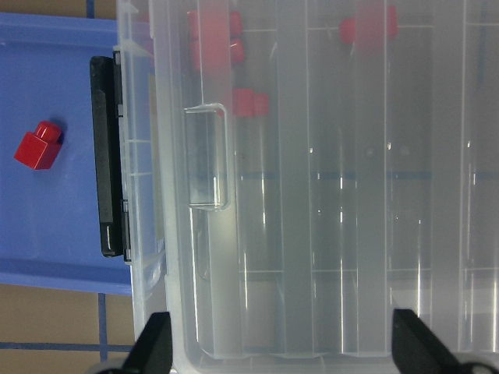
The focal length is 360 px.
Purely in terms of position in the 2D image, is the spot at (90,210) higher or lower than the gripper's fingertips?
higher

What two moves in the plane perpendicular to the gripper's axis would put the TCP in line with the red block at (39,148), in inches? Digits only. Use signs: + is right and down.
[-10.5, -3.0]

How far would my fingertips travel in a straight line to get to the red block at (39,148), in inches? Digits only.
15.5

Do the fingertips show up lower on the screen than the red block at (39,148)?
yes

